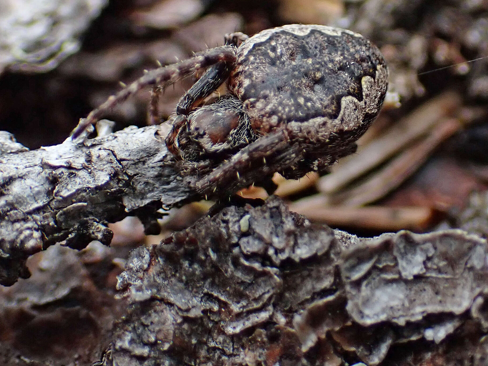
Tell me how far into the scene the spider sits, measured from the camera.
1.6 inches
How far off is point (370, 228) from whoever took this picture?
1.9 inches
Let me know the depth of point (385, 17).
2.0 inches
